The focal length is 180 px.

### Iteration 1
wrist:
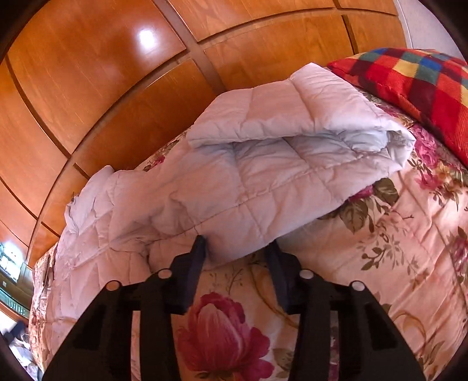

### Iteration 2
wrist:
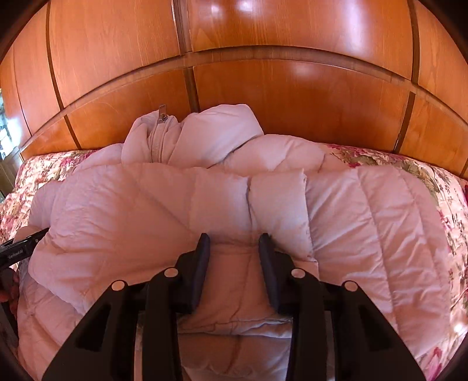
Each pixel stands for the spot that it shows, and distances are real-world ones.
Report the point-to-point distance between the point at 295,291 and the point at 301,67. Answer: 0.271 meters
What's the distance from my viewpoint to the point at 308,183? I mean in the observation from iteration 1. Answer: 0.099 meters
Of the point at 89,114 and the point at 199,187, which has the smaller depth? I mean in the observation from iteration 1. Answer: the point at 199,187
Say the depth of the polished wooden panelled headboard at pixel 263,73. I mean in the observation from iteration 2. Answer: 0.216 meters
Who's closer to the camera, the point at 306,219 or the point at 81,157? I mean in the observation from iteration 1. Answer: the point at 306,219
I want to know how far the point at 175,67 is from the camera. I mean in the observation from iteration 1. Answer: 0.270 meters
